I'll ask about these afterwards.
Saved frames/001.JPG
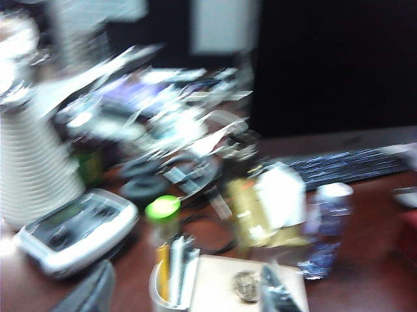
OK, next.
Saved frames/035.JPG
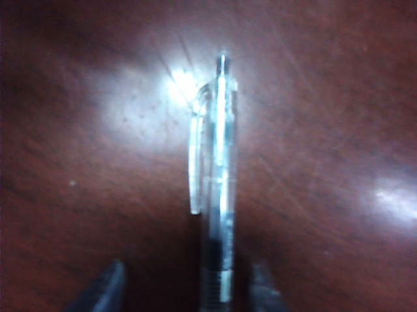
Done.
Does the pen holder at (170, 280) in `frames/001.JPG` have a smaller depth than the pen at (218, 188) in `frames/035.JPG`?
No.

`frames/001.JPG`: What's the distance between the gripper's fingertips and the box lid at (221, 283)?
34.4 cm.

